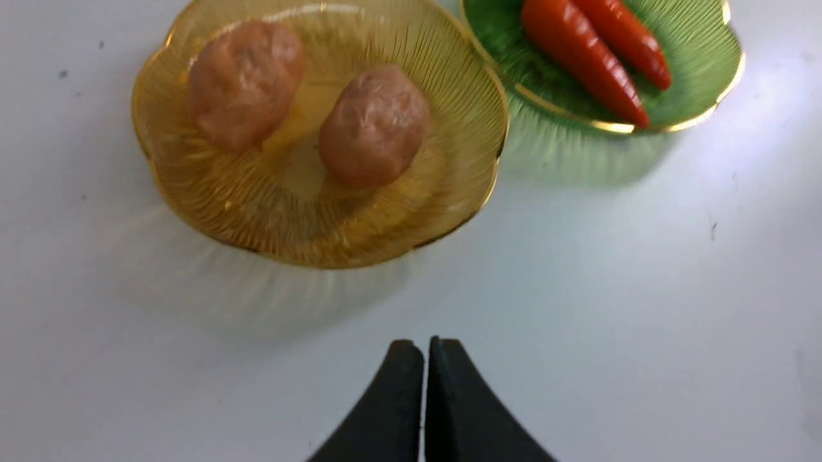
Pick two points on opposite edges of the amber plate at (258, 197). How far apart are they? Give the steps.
Physical span: about 21.7 cm
Edge pixels: (137, 134), (507, 134)
Apparent span = 507 - 137 = 370 px
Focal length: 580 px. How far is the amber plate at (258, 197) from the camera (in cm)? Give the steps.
Distance from the camera = focal length * physical span / apparent span = 580 * 21.7 / 370 = 34.0 cm
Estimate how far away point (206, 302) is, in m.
0.343
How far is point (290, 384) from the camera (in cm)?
33.6
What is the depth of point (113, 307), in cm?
33.1
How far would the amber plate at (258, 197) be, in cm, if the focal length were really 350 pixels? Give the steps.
Distance from the camera = focal length * physical span / apparent span = 350 * 21.7 / 370 = 20.5 cm
